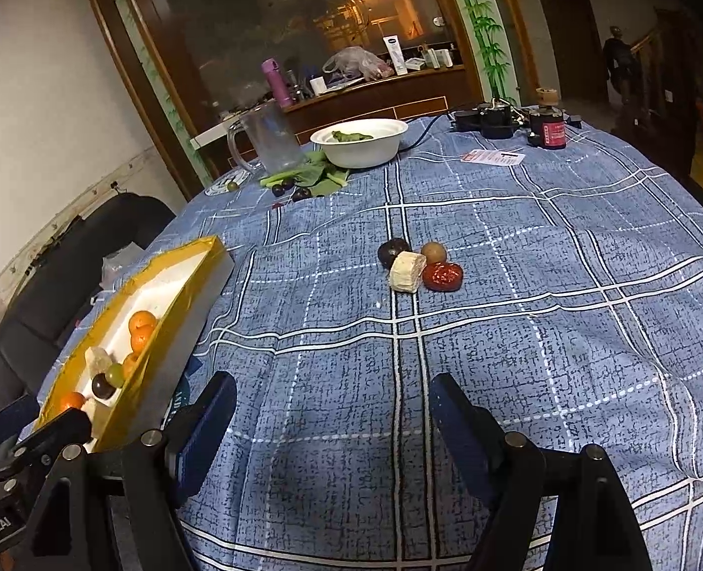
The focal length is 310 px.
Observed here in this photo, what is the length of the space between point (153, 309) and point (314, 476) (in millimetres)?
307

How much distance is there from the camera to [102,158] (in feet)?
3.631

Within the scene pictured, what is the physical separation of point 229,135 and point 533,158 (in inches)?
19.73

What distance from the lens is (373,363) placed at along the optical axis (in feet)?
0.601

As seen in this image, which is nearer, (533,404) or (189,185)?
(533,404)

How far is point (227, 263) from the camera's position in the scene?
0.319 metres

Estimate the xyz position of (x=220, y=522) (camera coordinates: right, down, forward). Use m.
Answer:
(-0.070, 0.131, 0.119)

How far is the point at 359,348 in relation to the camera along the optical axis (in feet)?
0.642

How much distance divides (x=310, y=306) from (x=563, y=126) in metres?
0.435

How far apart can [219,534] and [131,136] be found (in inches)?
76.44

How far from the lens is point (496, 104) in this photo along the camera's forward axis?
393mm

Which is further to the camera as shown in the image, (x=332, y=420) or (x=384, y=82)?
(x=384, y=82)

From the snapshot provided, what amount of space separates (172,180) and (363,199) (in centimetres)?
172.7

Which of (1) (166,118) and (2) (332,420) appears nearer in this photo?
(2) (332,420)

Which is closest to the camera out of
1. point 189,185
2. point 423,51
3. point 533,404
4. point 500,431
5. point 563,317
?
point 500,431

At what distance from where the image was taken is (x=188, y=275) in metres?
0.346

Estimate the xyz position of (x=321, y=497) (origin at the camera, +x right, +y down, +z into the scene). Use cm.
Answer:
(-1.4, 10.6, 12.6)

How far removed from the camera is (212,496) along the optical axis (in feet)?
0.436

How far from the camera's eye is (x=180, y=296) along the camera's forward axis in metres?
0.235

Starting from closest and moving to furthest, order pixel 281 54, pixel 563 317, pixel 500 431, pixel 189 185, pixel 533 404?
pixel 500 431, pixel 533 404, pixel 563 317, pixel 281 54, pixel 189 185

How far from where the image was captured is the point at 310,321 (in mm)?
229

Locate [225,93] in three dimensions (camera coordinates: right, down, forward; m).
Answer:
(-0.606, -0.963, 1.210)

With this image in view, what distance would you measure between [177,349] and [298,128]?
111.4cm
